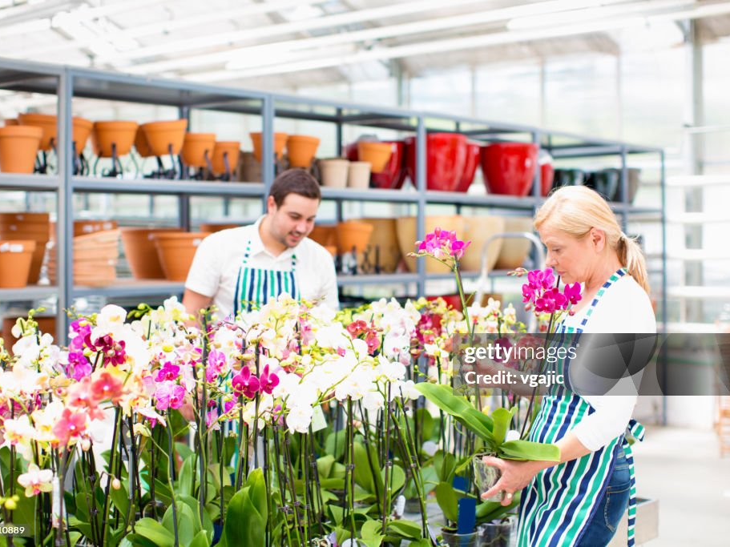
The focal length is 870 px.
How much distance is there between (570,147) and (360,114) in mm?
2082

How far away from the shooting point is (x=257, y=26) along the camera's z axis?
8.66m

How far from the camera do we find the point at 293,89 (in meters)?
9.94

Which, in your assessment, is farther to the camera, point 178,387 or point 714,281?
point 714,281

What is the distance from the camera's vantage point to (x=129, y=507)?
154 cm

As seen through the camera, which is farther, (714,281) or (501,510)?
(714,281)

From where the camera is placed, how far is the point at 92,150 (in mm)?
3672

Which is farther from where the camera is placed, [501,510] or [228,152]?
[228,152]

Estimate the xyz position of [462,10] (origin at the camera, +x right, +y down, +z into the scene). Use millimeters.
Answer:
(911, -2448, 8141)

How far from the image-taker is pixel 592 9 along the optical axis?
22.0ft

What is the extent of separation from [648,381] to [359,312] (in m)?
0.65

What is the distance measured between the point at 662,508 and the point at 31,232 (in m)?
3.44

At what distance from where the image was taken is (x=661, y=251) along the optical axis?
7.38 metres

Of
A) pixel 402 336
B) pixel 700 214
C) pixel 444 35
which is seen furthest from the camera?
pixel 444 35

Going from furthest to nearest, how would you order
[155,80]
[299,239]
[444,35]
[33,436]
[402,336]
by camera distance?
[444,35]
[155,80]
[299,239]
[402,336]
[33,436]

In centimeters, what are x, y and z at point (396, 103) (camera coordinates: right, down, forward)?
(34, -185, 954)

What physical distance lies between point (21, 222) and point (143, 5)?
12.7ft

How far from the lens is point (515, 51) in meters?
8.60

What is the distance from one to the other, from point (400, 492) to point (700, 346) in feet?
19.4

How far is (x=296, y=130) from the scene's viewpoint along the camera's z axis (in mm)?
9781

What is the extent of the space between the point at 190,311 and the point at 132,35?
582cm

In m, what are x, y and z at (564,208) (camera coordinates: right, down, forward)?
(0.38, -0.12, 1.66)

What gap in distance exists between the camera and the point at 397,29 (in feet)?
25.2
